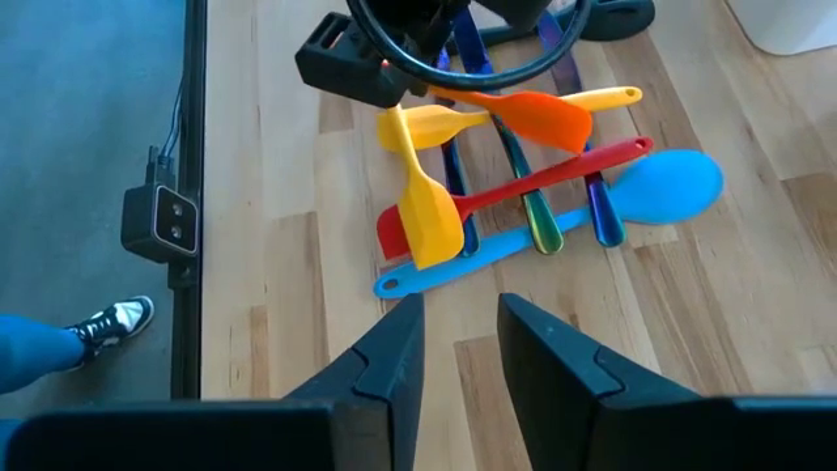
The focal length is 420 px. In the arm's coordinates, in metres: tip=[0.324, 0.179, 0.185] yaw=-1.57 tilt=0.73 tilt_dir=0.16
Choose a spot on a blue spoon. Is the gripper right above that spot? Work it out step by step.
Blue spoon: pixel (667, 183)
Spot straight below the gripper: (481, 362)
Offset right in the image ≈ 0.144 m
Offset up in the image ≈ 0.127 m
Image right, in the arm's axes = (cos(yaw), sin(yaw)) = (cos(-1.57), sin(-1.57)) = (0.001, -1.000)
Image up, in the arm's axes = (-sin(yaw), cos(yaw)) = (1.000, 0.001)
Move = offset right × image right + offset up × image up = 0.144 × (0.001, -1.000) + 0.127 × (1.000, 0.001) = (0.127, -0.144) m
New position = tip + move = (0.324, 0.179) + (0.127, -0.144) = (0.451, 0.035) m
Distance to move = √(0.127² + (-0.144)²) = 0.192 m
Lined up (within 0.02 m)? 0.192 ≥ 0.02, so no
